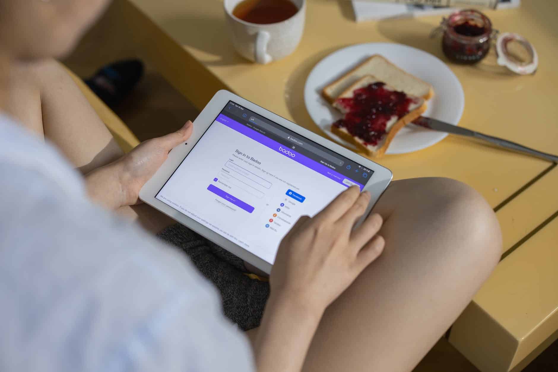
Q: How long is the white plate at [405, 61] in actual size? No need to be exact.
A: 22cm
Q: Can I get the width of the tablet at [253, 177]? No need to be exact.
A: 20cm
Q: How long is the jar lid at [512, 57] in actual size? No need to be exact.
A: 7cm
